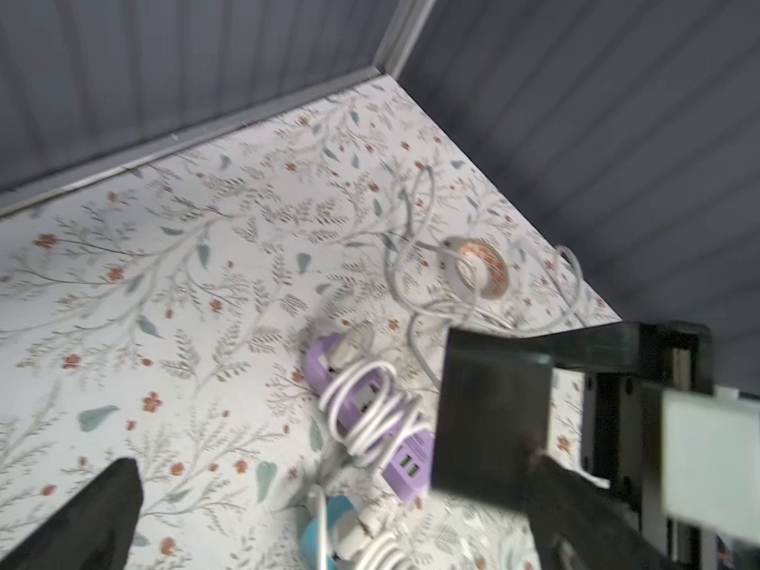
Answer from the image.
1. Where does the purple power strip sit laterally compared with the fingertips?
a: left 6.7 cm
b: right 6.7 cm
b: right 6.7 cm
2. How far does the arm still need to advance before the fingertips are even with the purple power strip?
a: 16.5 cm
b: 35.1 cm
a: 16.5 cm
